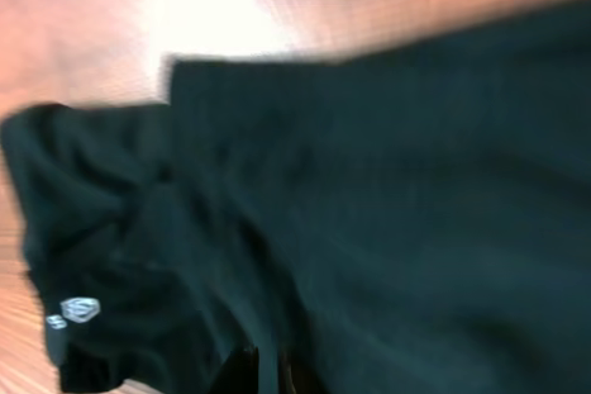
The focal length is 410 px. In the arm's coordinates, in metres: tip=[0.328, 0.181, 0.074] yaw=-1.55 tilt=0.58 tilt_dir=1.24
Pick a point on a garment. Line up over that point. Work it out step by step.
Garment: at (390, 213)
Where the gripper would land: (377, 259)
Gap right in the image: about 0.003 m
Gap up in the image: about 0.019 m
Image right, in the arm's axes = (cos(yaw), sin(yaw)) = (cos(-1.55), sin(-1.55)) = (0.021, -1.000)
Image up, in the arm's axes = (-sin(yaw), cos(yaw)) = (1.000, 0.021)
Move = gap right * image right + gap up * image up = 0.003 * (0.021, -1.000) + 0.019 * (1.000, 0.021) = (0.019, -0.003) m
New position = tip + move = (0.328, 0.181) + (0.019, -0.003) = (0.347, 0.178) m
Length of the move = sqrt(0.019^2 + (-0.003)^2) = 0.019 m
Lined up to begin with (within 0.02 m)? 0.019 < 0.02, so yes
